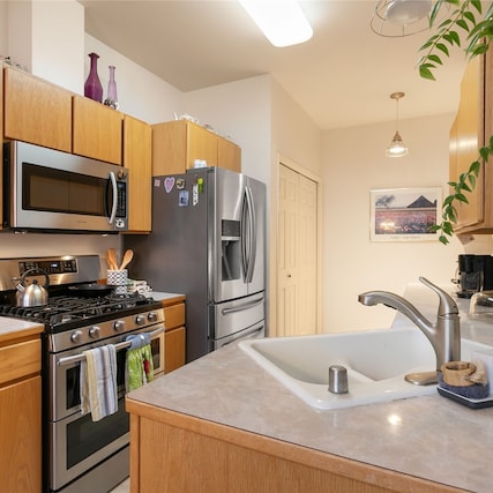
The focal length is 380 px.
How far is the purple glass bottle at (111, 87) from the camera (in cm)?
256.8
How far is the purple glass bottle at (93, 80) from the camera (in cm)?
243.9
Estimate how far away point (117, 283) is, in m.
2.588
